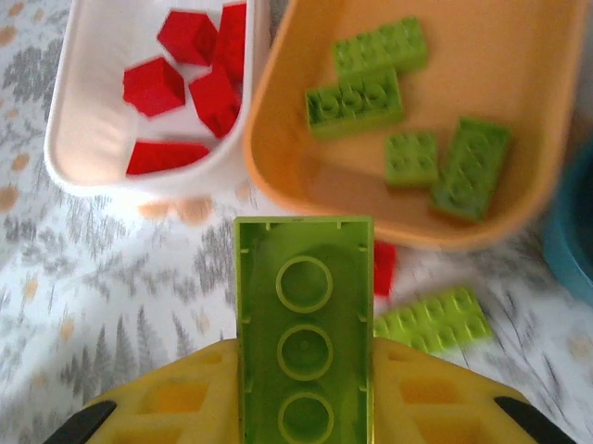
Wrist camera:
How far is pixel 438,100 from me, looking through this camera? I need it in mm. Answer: Along the camera's viewing axis, pixel 438,100 is 253 mm out.
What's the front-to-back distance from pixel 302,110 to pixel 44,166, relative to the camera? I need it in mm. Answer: The offset in depth of pixel 44,166 relative to pixel 302,110 is 85 mm.
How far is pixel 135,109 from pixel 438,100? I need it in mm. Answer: The distance separating pixel 135,109 and pixel 438,100 is roughly 260 mm.
